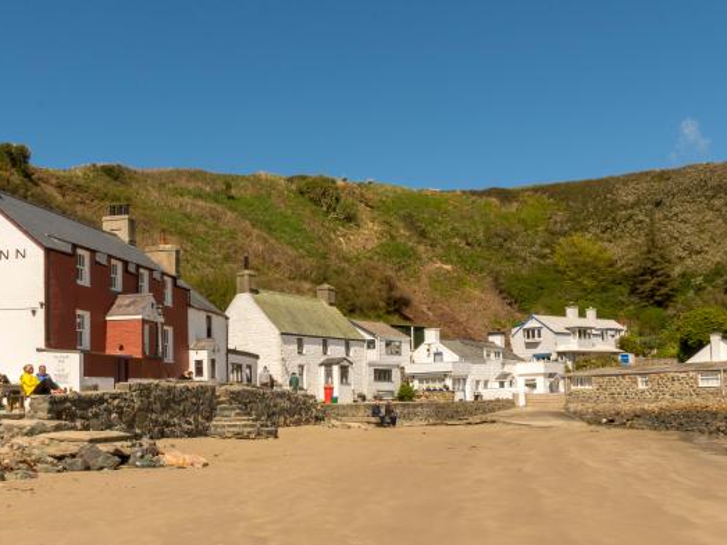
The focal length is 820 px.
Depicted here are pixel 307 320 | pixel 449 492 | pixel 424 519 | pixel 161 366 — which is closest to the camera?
pixel 424 519

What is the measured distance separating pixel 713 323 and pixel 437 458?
48.4 m

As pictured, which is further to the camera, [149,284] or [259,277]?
[259,277]

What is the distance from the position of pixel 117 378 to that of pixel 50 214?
7751 mm

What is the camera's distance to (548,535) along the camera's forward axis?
9.40 m

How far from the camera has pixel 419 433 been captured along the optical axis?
35.0 meters

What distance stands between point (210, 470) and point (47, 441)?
3516mm

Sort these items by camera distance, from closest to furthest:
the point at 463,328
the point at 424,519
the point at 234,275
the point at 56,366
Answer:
the point at 424,519 → the point at 56,366 → the point at 234,275 → the point at 463,328

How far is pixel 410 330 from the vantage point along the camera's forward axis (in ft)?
237

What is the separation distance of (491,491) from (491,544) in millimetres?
5092

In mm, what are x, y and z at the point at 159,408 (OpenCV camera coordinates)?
(-6391, 4238, 25015)

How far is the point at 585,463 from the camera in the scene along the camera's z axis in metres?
20.5

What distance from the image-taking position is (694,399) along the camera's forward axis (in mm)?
47938

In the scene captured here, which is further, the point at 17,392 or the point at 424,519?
the point at 17,392

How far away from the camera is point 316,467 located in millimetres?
17880

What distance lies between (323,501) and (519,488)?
3889mm

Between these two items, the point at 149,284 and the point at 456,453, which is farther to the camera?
the point at 149,284

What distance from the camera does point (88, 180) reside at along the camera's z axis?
79.3 m

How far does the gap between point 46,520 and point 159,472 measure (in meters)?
5.80

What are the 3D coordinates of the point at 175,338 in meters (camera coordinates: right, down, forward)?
(-8.92, 3.14, 38.25)

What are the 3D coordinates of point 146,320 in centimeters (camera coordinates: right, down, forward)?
(-873, 194, 3238)

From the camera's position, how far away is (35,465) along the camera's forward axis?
15307 mm

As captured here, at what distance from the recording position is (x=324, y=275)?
253 feet
